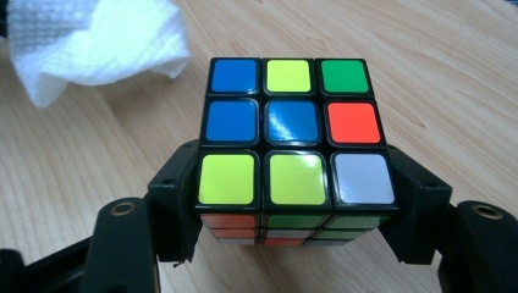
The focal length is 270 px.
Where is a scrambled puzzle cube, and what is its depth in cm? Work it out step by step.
Location: (296, 187)
Opposite edges: (201, 150), (387, 152)
Size in the image = sqrt((387 - 201)^2 + (152 - 150)^2) = 186 px
True size ≈ 4.8 cm
Depth = focal length * true size / size in the image = 270 * 4.8 / 186 = 7.0 cm
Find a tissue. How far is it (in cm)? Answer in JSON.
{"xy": [91, 42], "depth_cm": 11.7}
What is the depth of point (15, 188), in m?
0.141
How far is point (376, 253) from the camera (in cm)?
12.8
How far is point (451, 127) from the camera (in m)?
0.169
